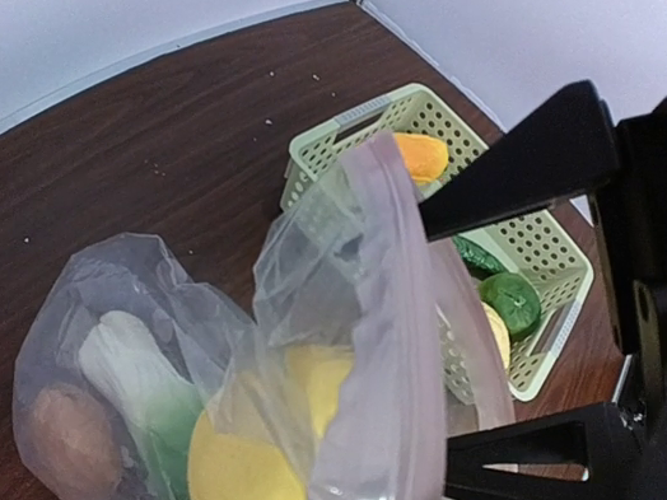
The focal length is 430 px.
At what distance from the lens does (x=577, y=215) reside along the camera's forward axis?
593mm

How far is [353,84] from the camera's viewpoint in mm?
543

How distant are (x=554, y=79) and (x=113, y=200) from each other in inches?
24.21

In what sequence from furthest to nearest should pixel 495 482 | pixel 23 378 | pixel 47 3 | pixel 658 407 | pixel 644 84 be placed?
pixel 644 84 > pixel 47 3 > pixel 23 378 > pixel 495 482 > pixel 658 407

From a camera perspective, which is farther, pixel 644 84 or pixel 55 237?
pixel 644 84

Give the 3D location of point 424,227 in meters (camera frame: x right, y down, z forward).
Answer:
(0.021, -0.005, 0.099)

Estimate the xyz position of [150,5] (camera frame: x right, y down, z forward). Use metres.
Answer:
(-0.219, -0.286, 0.419)

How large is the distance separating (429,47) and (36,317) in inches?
27.00

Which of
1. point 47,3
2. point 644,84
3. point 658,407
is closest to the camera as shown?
point 658,407

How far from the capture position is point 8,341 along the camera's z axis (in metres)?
0.27

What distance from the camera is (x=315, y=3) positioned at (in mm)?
616

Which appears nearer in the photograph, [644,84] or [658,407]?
[658,407]

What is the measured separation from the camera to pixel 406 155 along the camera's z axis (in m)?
0.43

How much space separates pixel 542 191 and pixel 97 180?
0.40 m

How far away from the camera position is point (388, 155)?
4.37 inches

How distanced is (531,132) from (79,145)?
1.398ft

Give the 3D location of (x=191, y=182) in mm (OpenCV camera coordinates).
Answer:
(-138, -65, 396)

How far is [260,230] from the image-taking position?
397 mm

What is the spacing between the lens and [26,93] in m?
0.37

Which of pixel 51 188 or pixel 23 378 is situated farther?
pixel 51 188

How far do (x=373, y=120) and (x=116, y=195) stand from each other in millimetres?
262

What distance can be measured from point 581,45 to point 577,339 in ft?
1.38

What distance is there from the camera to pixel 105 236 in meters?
0.34
